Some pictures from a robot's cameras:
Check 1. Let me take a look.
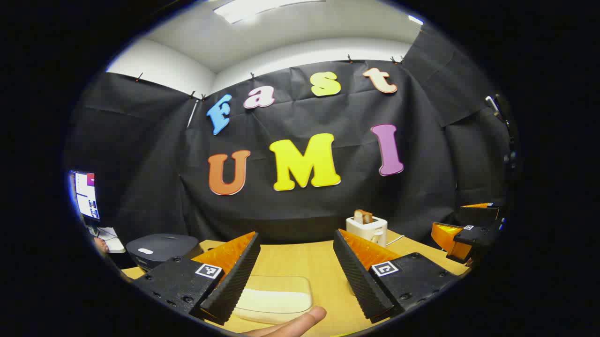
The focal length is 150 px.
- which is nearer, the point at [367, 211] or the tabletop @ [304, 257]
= tabletop @ [304, 257]
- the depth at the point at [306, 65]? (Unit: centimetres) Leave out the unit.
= 78.0
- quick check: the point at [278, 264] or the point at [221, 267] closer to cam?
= point at [221, 267]
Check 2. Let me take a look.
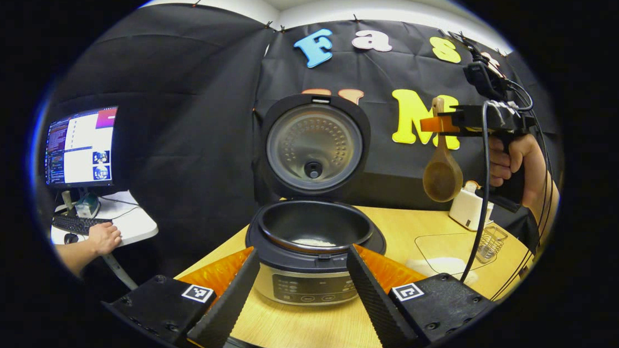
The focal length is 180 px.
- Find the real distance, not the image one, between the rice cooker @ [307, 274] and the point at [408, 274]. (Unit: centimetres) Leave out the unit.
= 12.2
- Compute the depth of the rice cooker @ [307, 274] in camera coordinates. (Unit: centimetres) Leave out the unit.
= 16.6
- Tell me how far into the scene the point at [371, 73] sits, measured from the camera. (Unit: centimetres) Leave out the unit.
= 67.6
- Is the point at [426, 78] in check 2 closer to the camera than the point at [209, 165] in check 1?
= yep
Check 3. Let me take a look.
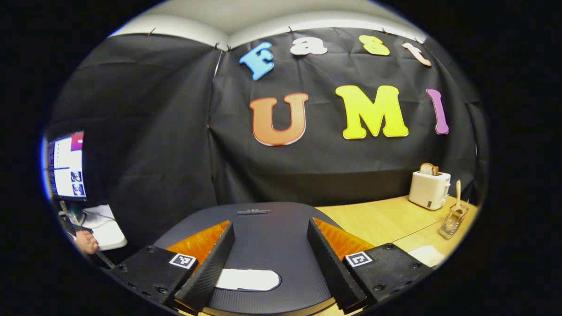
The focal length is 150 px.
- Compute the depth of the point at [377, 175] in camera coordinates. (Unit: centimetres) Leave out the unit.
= 54.9
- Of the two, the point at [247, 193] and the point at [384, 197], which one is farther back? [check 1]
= point at [247, 193]
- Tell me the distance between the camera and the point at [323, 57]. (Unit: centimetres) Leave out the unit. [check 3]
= 59.3
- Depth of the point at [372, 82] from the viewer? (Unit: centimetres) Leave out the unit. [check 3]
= 51.1
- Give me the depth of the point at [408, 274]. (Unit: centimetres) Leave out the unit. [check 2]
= 7.8
